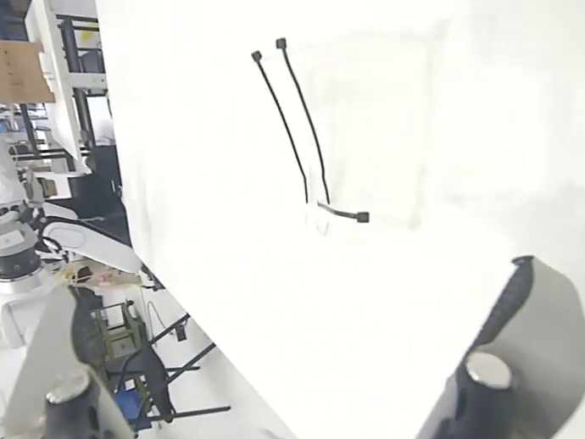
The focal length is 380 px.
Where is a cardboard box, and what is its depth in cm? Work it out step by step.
Position in the image: (4, 69)
Edges: (8, 41), (8, 102)
Apparent size = 102 − 41 = 61 px
Physical size ≈ 23.6 cm
Depth = focal length × physical size / apparent size = 380 × 23.6 / 61 = 147.0 cm
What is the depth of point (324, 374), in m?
0.297
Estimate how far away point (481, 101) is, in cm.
15.5
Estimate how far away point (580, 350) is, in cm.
7.4
